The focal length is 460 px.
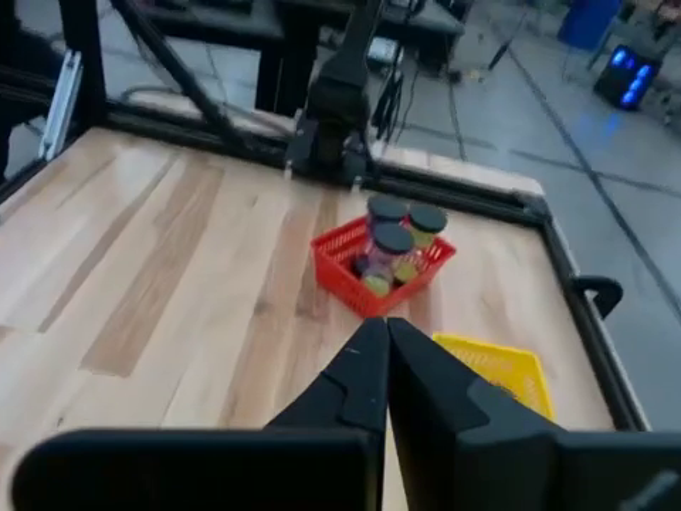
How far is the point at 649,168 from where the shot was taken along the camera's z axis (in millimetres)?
3582

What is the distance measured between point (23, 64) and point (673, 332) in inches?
101.44

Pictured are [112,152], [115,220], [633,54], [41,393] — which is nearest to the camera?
[41,393]

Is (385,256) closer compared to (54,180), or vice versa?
(385,256)

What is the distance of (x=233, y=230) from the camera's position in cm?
59.4

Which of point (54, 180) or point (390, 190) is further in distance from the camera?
point (390, 190)

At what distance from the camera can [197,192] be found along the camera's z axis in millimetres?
637

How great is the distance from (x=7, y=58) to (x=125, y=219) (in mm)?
406

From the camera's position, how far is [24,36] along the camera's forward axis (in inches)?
28.42

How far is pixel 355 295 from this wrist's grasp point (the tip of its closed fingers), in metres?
0.398

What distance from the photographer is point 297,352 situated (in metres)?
0.472

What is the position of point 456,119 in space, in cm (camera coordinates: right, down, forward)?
(85.8, -100.4, 342.3)

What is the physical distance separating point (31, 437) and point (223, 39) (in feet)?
2.938

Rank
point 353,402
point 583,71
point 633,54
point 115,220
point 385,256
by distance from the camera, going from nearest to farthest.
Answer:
point 353,402
point 385,256
point 115,220
point 633,54
point 583,71

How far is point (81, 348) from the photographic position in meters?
0.423

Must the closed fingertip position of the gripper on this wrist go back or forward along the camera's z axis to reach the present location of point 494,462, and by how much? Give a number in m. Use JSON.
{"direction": "back", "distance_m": 0.062}

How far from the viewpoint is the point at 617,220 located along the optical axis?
2836 millimetres

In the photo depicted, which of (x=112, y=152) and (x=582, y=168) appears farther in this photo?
(x=582, y=168)

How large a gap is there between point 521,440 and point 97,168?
694 mm

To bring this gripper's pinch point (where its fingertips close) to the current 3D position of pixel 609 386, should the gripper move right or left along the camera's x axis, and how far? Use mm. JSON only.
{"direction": "right", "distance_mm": 293}

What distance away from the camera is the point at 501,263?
2.200ft

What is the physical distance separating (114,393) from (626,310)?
2.376m

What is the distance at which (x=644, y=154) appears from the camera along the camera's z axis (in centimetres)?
379.7

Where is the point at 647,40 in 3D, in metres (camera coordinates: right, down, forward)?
(2.952, -2.065, 4.397)

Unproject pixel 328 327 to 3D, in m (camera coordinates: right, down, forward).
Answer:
(-0.013, 0.079, 0.508)

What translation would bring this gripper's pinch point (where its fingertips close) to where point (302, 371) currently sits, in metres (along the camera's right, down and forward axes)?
(-0.048, 0.096, 0.349)

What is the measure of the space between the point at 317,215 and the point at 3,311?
0.379 m
